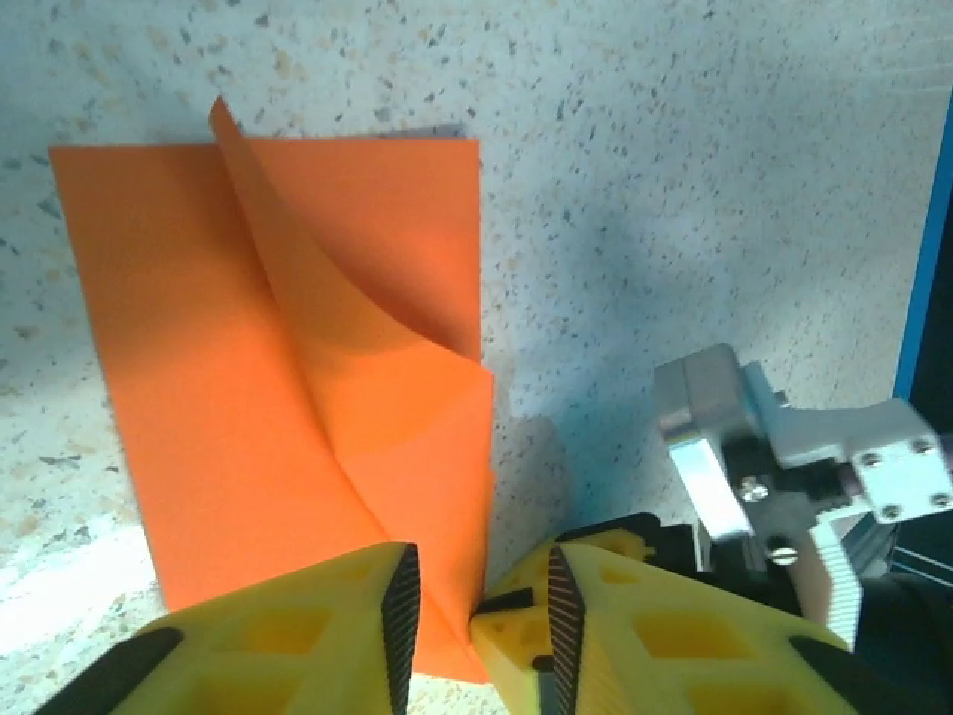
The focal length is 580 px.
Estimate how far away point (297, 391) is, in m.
0.143
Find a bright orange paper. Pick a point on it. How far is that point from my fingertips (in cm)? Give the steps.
Where the fingertips would meet: at (484, 569), depth ≈ 9.3 cm
Bright orange paper: at (283, 289), depth ≈ 12.9 cm
Forward = object depth − fingertip depth = 12.9 − 9.3 = 3.6 cm
Right of the fingertips ≈ -4.4 cm
Down from the fingertips ≈ -4.9 cm
Straight-line distance = √(forward² + right² + down²) = √(3.6² + (-4.4)² + (-4.9)²) = 7.5 cm
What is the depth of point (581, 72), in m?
0.179
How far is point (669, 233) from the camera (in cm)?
22.7
